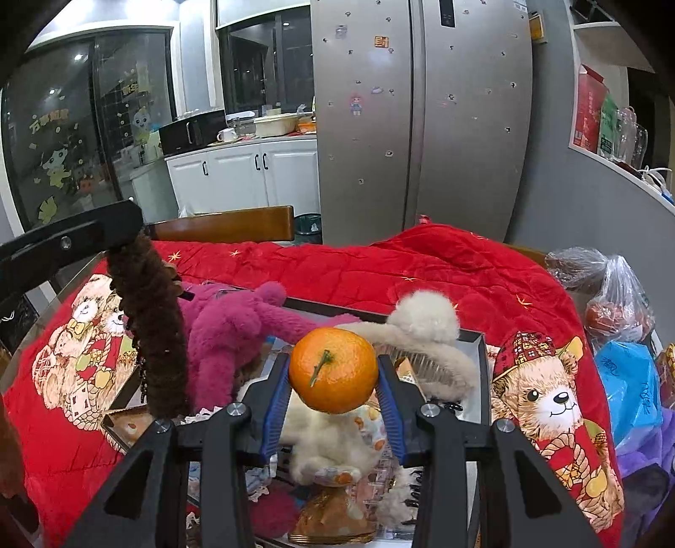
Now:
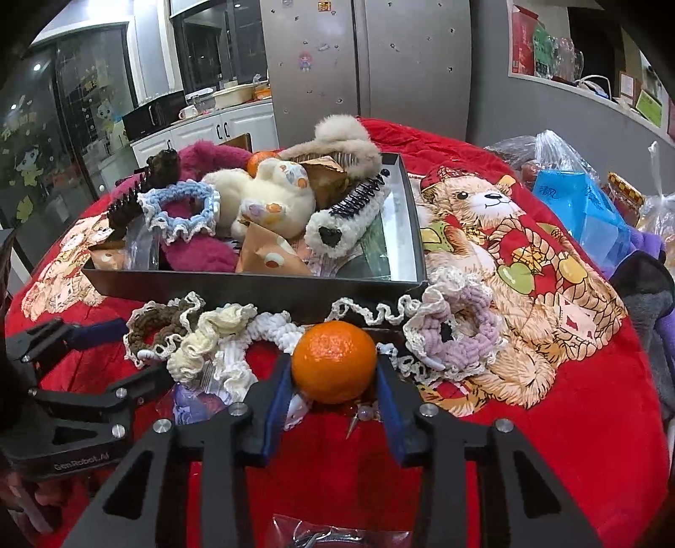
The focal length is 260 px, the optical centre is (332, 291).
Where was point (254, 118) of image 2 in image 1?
[294, 153]
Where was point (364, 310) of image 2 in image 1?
out of view
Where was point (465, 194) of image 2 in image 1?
[536, 394]
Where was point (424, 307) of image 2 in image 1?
out of view
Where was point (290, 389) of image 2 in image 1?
out of view
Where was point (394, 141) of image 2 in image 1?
[465, 265]
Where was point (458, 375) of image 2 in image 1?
out of view
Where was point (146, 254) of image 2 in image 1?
hidden
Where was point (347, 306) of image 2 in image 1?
out of view
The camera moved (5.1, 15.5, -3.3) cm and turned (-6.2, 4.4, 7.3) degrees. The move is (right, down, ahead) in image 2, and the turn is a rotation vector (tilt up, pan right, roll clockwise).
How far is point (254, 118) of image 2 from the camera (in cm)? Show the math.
Match in image 1: (294, 153)
Lens distortion: too large to triangulate
Estimated depth: about 129.8 cm
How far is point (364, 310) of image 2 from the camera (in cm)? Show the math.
Match in image 1: out of view, so can't triangulate
Estimated depth: about 12.0 cm
